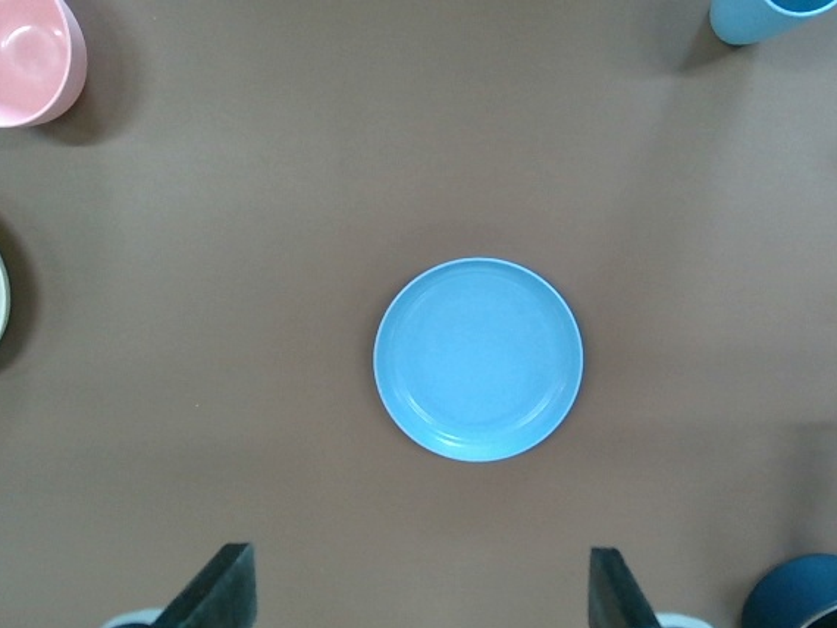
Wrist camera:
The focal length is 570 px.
Query: Along the gripper's pointing direction, how far is the fingertip plane from the blue plate at pixel 477,360?
[a] 39.4 centimeters
[b] 22.9 centimeters
Result: a
Query: Estimate the left/right move needed to align the gripper with the blue plate at pixel 477,360.
[a] right 2.7 centimeters
[b] left 2.7 centimeters
Result: a
Query: If I want the jaws centered on the blue plate at pixel 477,360 vertically in the wrist view, how far up or down do I go?
Result: up 0.9 centimeters
